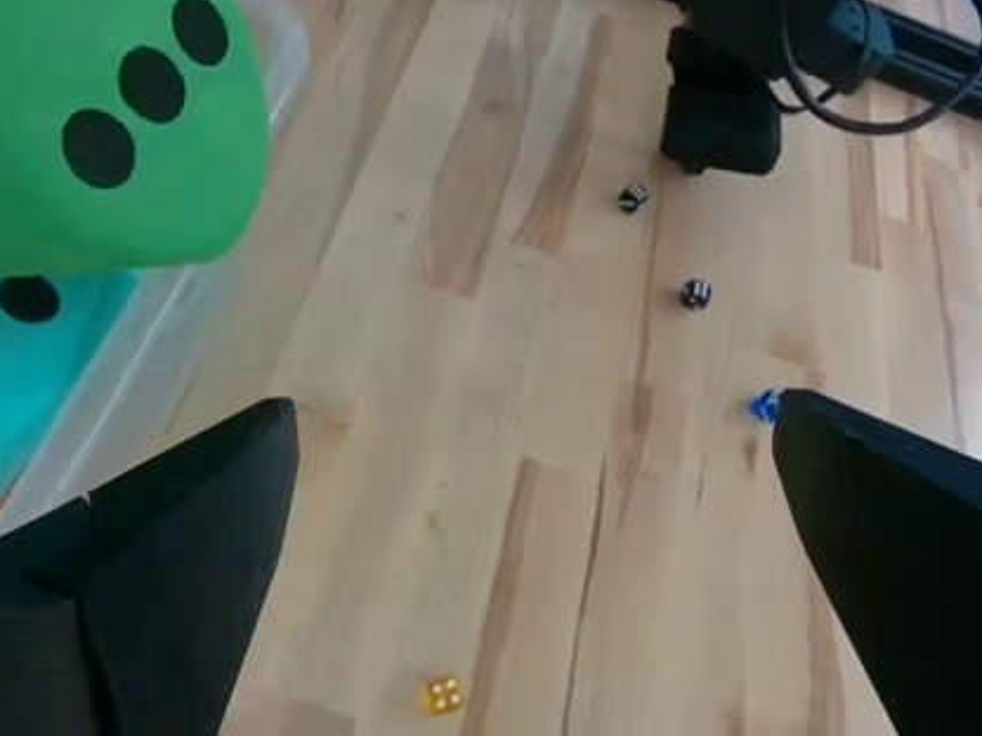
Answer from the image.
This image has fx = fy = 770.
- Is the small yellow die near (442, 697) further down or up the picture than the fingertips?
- Down.
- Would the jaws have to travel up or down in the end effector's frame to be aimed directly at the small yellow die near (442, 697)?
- Down.
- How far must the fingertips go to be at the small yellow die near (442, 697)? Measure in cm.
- Approx. 26.8cm.
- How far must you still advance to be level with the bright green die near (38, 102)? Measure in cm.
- Approx. 5.7cm.
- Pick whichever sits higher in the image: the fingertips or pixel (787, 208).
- Pixel (787, 208).
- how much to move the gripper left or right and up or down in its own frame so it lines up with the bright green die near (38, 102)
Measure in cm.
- 9.7cm to the left and 4.1cm up.
